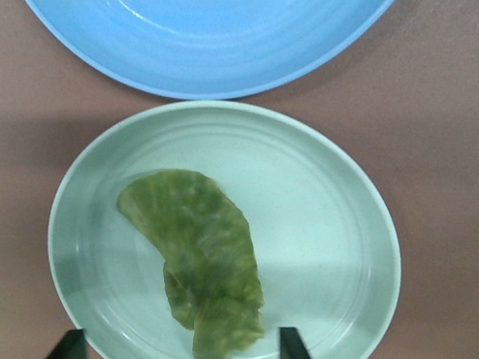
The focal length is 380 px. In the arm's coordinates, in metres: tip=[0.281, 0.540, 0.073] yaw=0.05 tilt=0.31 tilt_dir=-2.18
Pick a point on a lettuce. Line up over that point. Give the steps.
Lettuce: pixel (197, 263)
Where the gripper would land: (207, 271)
Error right in the image ≈ -0.006 m
Error up in the image ≈ 0.006 m
Image right, in the arm's axes = (cos(yaw), sin(yaw)) = (cos(0.05), sin(0.05)) = (0.999, 0.050)
Image up, in the arm's axes = (-sin(yaw), cos(yaw)) = (-0.050, 0.999)
Move = error right × image right + error up × image up = -0.006 × (0.999, 0.050) + 0.006 × (-0.050, 0.999) = (-0.006, 0.006) m
New position = tip + move = (0.281, 0.540) + (-0.006, 0.006) = (0.275, 0.546) m
Distance to move = √((-0.006)² + 0.006²) = 0.008 m
Already lined up (within 0.02 m)? 0.008 < 0.02, so yes
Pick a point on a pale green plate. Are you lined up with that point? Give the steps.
Pale green plate: pixel (323, 227)
Where the gripper would land: (207, 271)
Error right in the image ≈ 0.062 m
Error up in the image ≈ 0.026 m
Image right, in the arm's axes = (cos(yaw), sin(yaw)) = (cos(0.05), sin(0.05)) = (0.999, 0.050)
Image up, in the arm's axes = (-sin(yaw), cos(yaw)) = (-0.050, 0.999)
Move = error right × image right + error up × image up = 0.062 × (0.999, 0.050) + 0.026 × (-0.050, 0.999) = (0.061, 0.029) m
New position = tip + move = (0.281, 0.540) + (0.061, 0.029) = (0.342, 0.569) m
Distance to move = √(0.061² + 0.029²) = 0.068 m
Lined up (within 0.02 m)? 0.068 ≥ 0.02, so no
